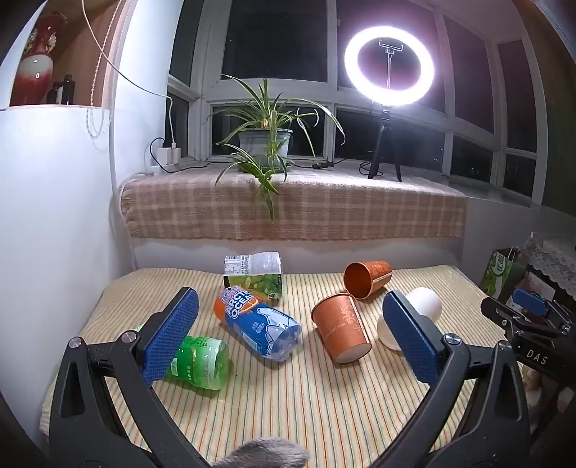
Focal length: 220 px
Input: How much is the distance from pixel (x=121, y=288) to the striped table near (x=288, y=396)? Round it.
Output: About 15 in.
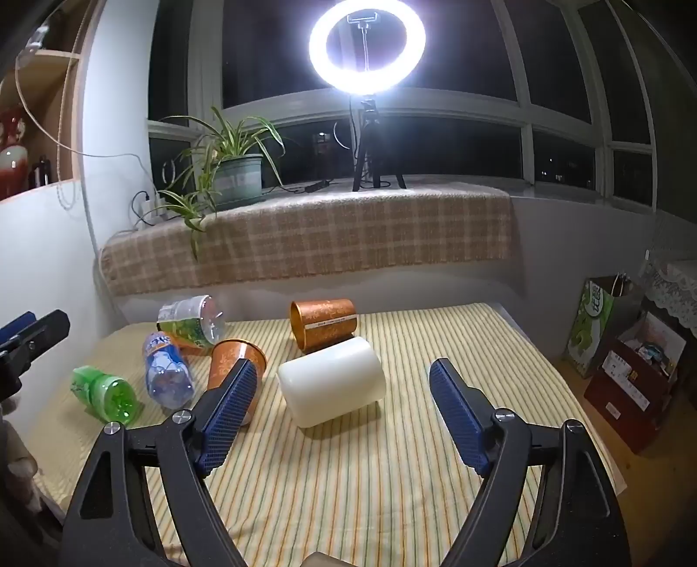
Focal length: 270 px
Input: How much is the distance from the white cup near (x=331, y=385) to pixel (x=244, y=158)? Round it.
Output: About 20 in.
